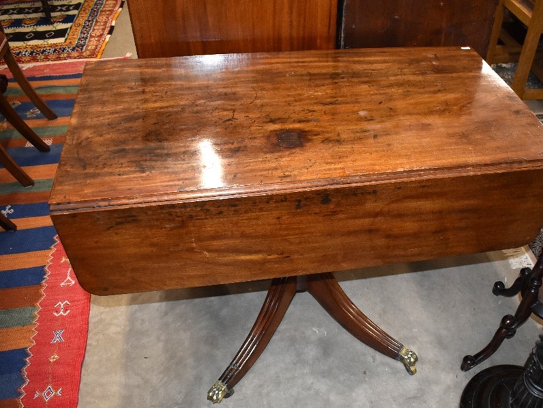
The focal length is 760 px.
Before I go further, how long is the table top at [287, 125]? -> 1.05 metres
